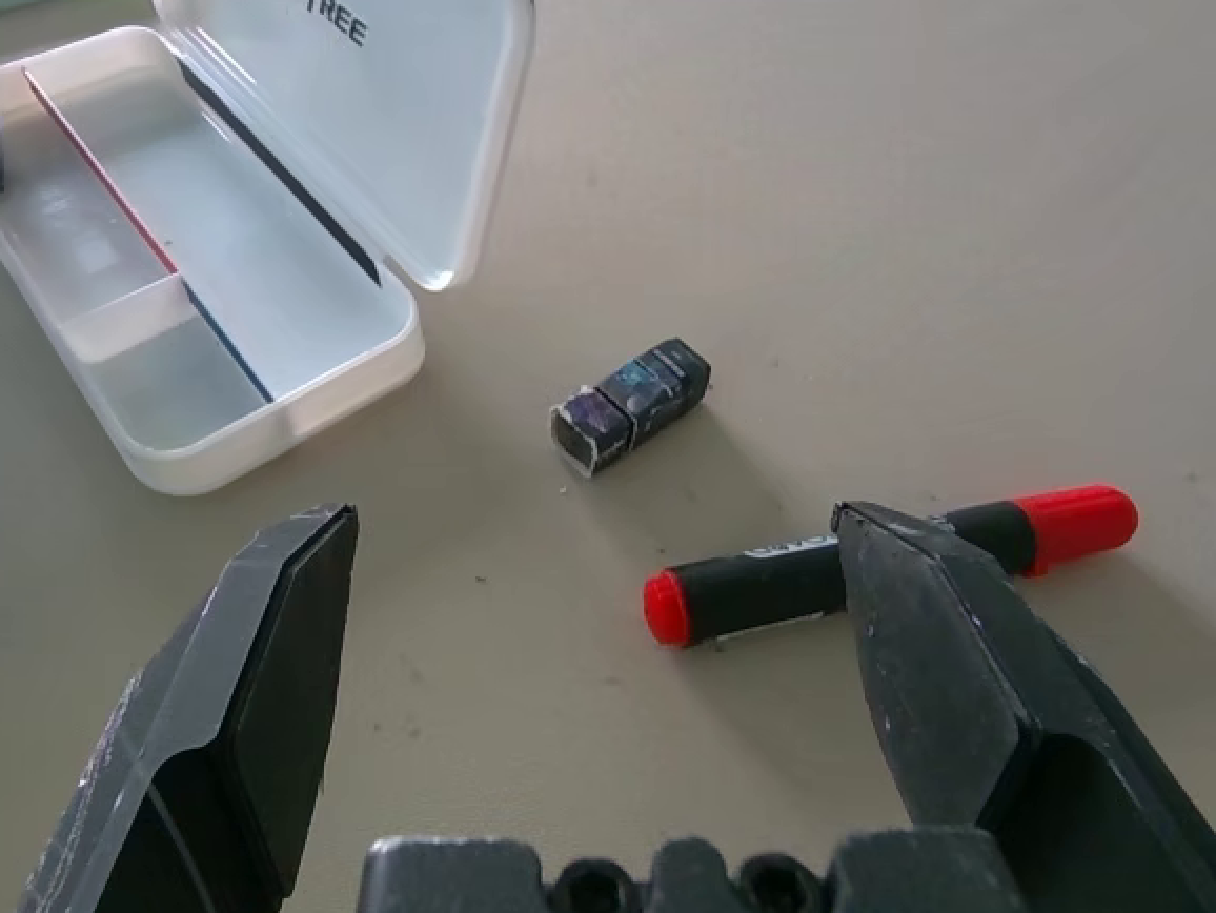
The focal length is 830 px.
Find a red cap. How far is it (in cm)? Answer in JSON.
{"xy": [1092, 518], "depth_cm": 19.7}
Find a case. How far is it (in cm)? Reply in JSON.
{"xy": [221, 171], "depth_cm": 28.7}
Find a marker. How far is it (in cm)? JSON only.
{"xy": [787, 581], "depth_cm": 18.4}
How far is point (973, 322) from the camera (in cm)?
25.3
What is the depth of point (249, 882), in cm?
8.5
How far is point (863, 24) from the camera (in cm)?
35.1
